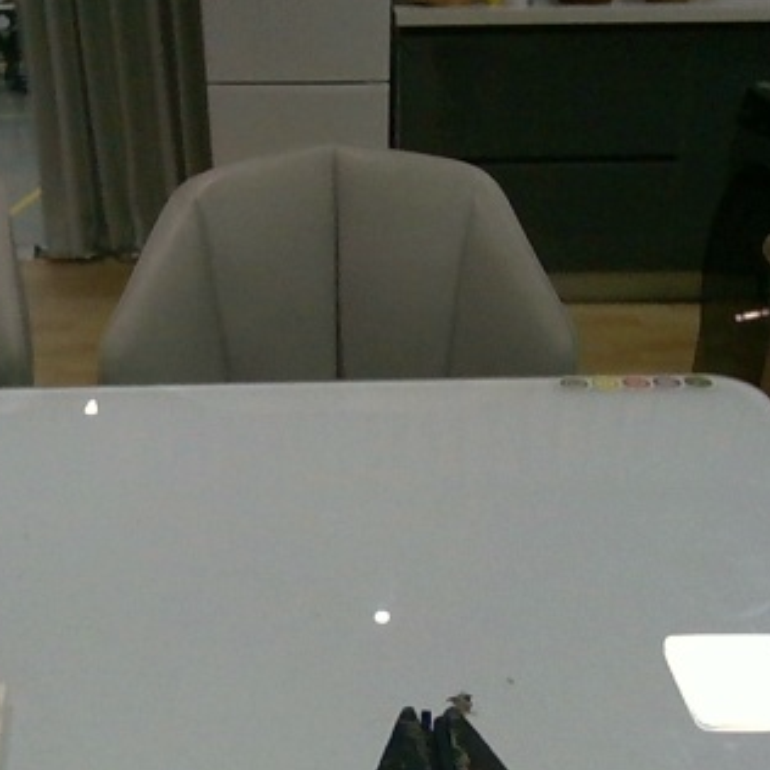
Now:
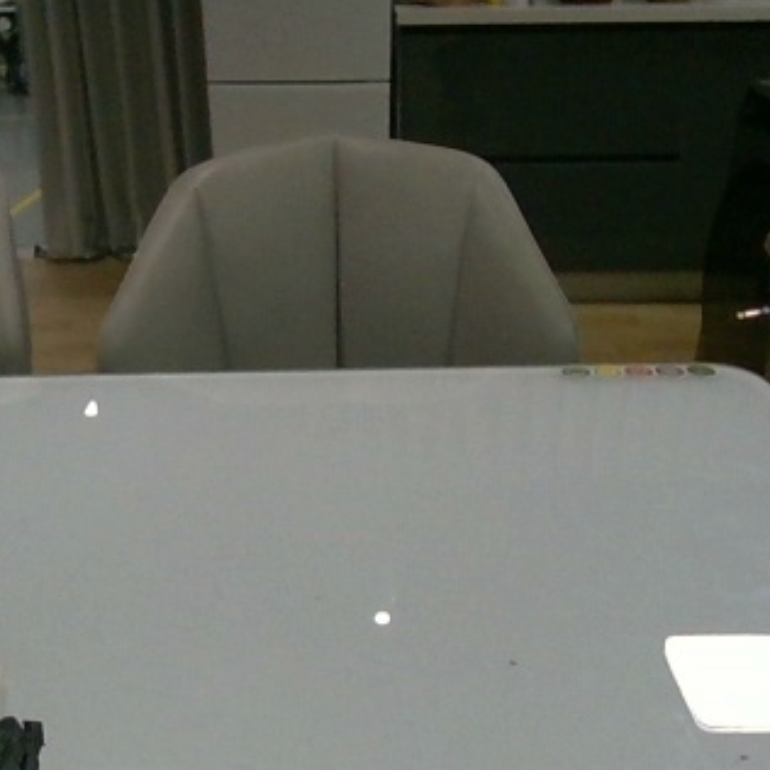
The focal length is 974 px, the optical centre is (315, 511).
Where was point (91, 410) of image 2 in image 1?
[93, 418]
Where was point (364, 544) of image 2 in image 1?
[363, 559]
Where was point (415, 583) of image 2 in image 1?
[414, 599]
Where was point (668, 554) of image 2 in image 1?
[664, 569]
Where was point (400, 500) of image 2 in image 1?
[399, 514]
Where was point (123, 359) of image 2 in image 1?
[124, 370]
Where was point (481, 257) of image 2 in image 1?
[479, 267]
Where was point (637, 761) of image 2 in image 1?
out of view
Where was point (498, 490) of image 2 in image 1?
[496, 504]
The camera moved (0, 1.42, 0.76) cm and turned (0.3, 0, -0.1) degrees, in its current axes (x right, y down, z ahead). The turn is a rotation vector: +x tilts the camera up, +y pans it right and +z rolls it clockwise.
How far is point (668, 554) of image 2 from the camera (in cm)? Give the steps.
Match in image 1: (664, 569)
Lens distortion: small
With the camera's turn undone = (664, 569) rotated by (-0.3, 0, 0.1) degrees = (664, 575)
Disparity in y = 575 − 554 = 21 px
Pixels from centre = 575 − 511 = 64 px
Depth = (focal length × move down − pixels from centre × move ahead) ÷ disparity = (974 × 1.42 − 64 × 0.76) ÷ 21 = (1383.08 − 48.64) ÷ 21 = 1334.44 ÷ 21 = 63.5 cm
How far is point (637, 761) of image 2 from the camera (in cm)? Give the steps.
Match in image 1: out of view, so can't triangulate
Depth ≈ 46.3 cm
